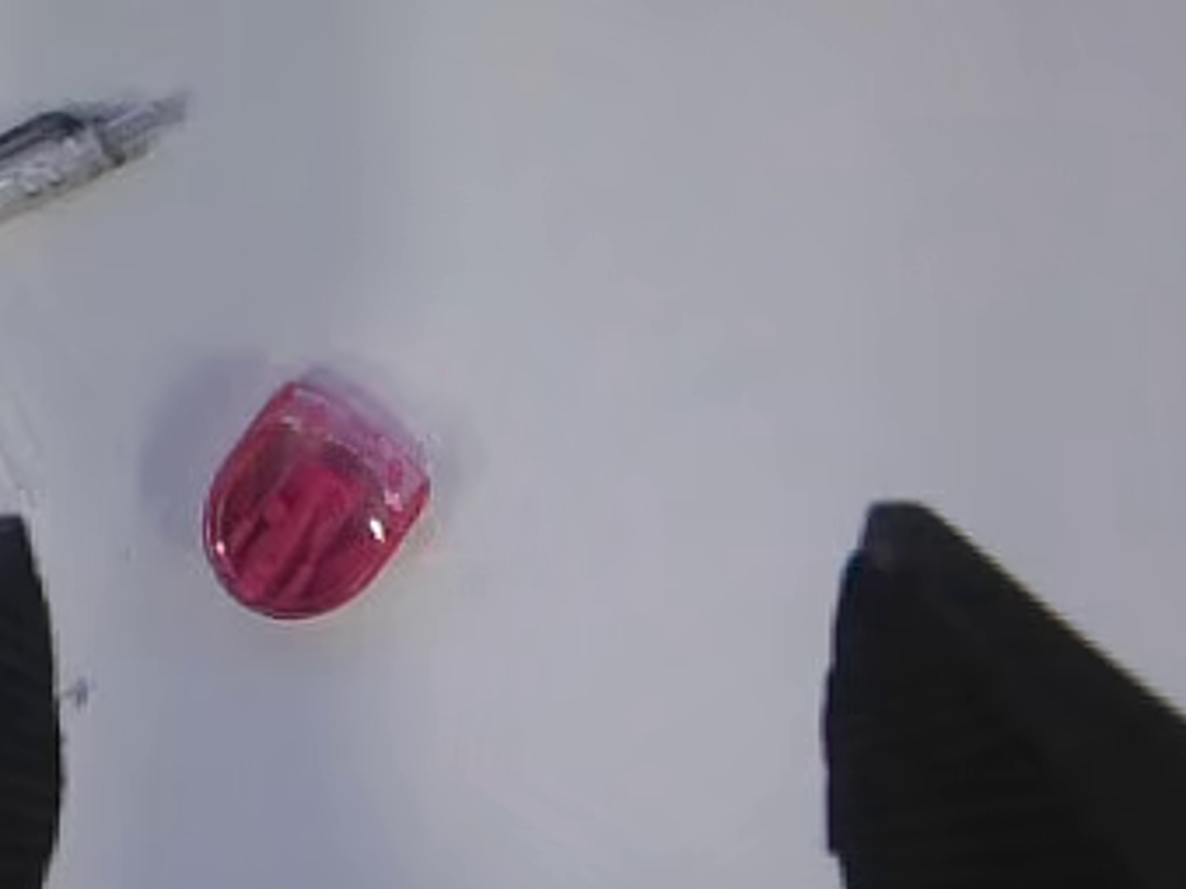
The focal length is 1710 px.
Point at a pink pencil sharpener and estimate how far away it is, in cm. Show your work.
Location: (320, 491)
Edges: (242, 599), (376, 415)
Span in the image = √((376 - 242)² + (599 - 415)²) = 228 px
Physical span ≈ 4.3 cm
Distance = focal length × physical span / span in the image = 1710 × 4.3 / 228 = 32.2 cm
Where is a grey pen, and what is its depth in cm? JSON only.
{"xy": [47, 159], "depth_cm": 33.1}
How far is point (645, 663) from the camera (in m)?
0.340
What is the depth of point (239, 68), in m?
0.338
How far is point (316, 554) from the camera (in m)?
0.326
